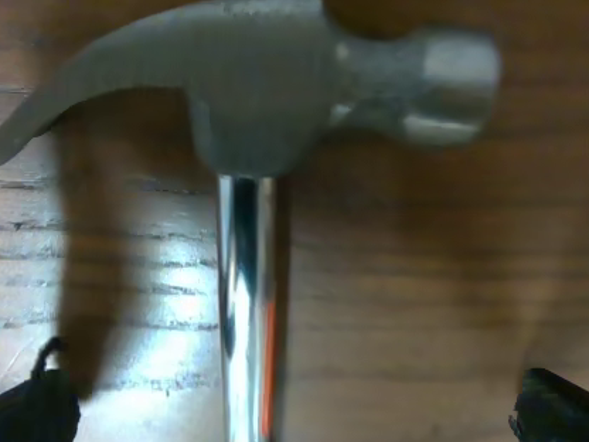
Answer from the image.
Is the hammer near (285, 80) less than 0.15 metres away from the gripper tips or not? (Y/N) Y
